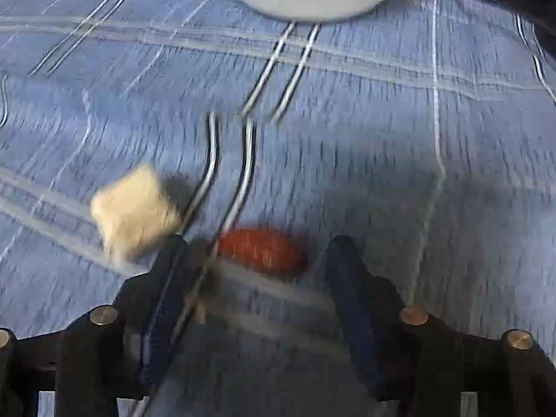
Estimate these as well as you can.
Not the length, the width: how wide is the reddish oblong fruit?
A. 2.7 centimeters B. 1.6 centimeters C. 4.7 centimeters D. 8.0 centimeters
B
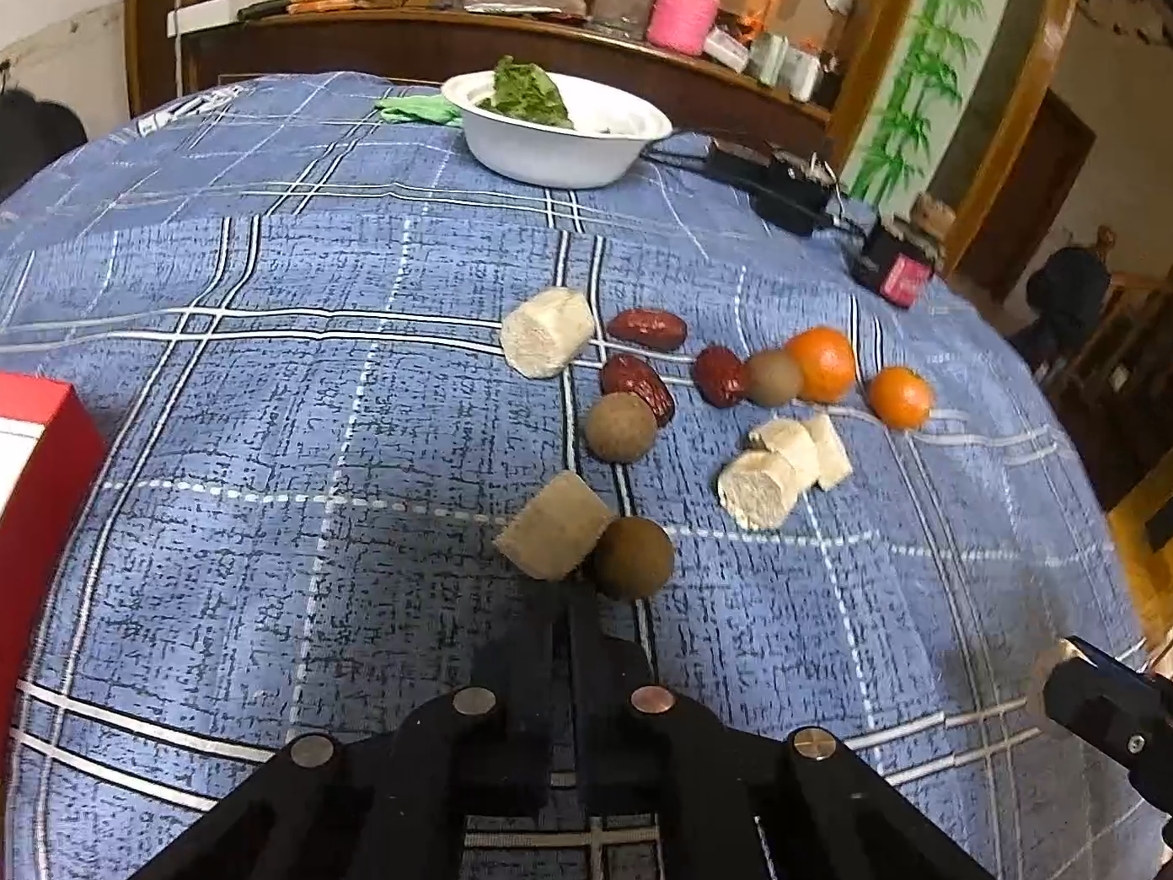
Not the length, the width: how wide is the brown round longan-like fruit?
2.0 centimeters.
